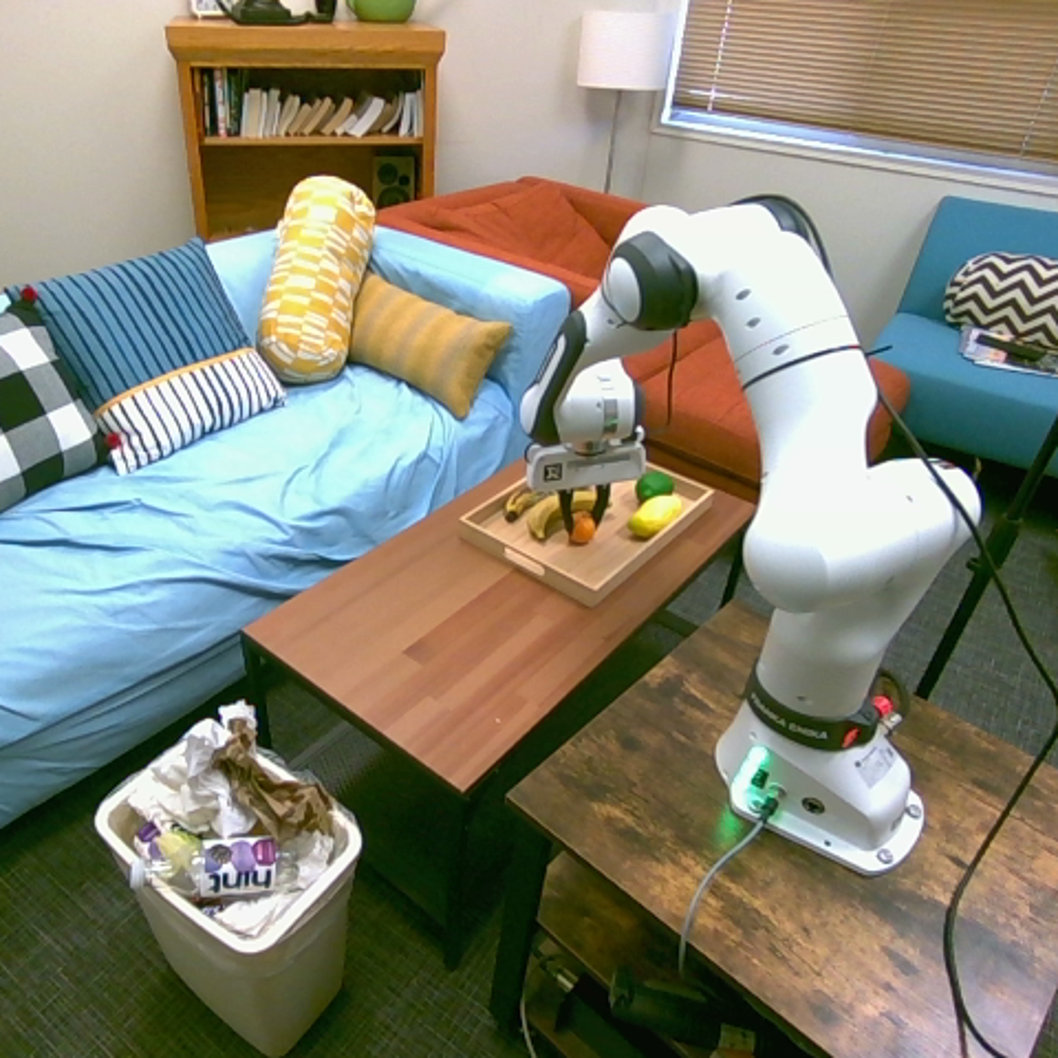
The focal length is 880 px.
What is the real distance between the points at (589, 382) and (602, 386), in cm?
2.1
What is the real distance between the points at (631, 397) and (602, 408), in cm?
4.6
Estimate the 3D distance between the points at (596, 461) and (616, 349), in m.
0.35
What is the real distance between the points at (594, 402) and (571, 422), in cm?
4.4
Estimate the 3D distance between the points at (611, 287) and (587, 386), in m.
0.21
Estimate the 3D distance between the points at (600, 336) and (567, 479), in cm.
37.4
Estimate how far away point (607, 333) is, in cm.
111.4
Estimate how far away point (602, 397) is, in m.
1.27
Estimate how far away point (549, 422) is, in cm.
125.7
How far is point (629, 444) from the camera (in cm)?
142.3
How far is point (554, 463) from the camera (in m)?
1.44
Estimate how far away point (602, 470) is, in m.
1.46
